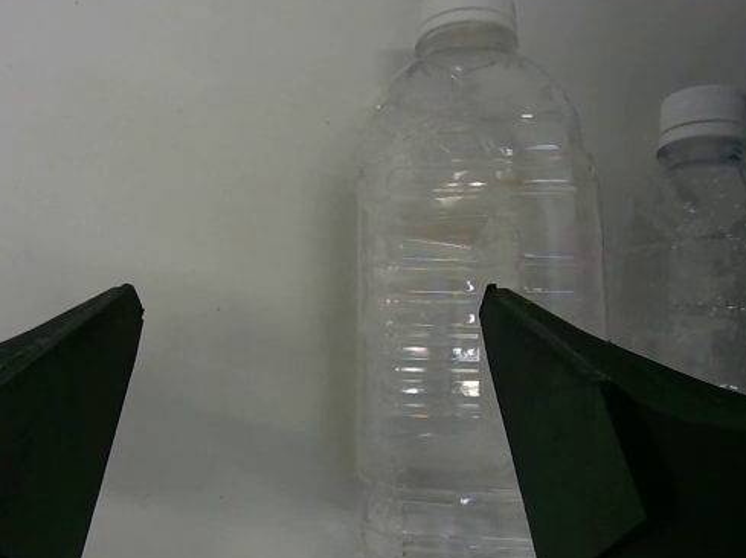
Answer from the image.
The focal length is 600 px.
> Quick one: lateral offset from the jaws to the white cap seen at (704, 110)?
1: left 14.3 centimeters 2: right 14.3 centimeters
2
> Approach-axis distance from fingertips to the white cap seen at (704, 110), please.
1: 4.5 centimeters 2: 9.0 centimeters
2
